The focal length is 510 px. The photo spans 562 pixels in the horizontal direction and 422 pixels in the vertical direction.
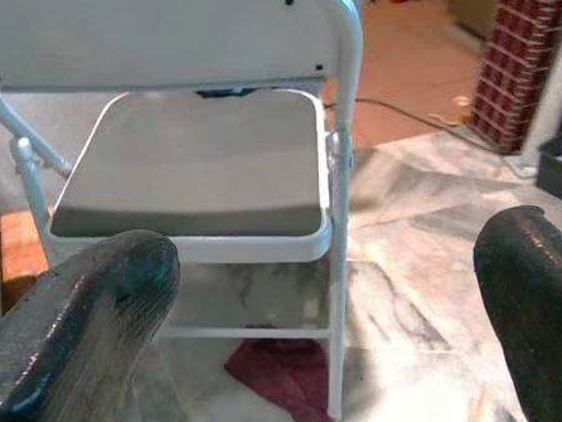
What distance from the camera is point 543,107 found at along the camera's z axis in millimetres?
1284

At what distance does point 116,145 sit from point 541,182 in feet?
3.38

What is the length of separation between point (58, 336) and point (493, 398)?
952mm

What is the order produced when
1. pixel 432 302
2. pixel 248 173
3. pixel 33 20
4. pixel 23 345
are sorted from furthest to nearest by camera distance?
pixel 432 302
pixel 248 173
pixel 33 20
pixel 23 345

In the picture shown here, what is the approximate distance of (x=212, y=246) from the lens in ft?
2.16

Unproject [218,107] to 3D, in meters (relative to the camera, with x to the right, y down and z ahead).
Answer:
(-0.104, -0.171, 0.854)

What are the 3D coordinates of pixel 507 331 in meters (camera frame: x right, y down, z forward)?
(0.039, 0.021, 0.088)

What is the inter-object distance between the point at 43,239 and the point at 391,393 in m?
0.62

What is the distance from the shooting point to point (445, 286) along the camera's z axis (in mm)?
1061

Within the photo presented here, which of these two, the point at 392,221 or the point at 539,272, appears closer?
the point at 539,272

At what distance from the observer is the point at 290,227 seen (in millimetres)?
656

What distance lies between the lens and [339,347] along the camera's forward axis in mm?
779

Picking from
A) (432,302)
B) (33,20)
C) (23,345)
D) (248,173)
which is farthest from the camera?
(432,302)

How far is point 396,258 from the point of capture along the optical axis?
1.12 m

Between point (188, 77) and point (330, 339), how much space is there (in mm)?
445

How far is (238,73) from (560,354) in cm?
49.2

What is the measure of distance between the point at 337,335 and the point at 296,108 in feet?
1.21

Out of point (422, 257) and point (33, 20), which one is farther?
point (422, 257)

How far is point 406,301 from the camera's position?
3.402 ft

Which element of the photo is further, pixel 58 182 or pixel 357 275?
pixel 357 275

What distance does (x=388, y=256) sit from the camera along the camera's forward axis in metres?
1.13

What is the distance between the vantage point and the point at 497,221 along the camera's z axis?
9.9 cm

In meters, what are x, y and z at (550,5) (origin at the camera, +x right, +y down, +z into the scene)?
(0.609, -0.464, 1.168)
